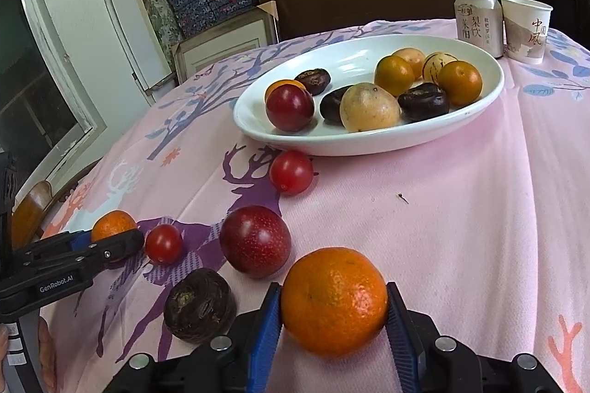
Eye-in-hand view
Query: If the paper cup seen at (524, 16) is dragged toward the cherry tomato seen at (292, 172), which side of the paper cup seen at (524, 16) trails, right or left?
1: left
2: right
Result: 2
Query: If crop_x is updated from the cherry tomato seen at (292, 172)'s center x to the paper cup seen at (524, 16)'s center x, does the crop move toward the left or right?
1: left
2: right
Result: 2
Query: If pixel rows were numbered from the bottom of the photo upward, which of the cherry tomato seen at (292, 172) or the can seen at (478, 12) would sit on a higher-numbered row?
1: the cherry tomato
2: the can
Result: 2
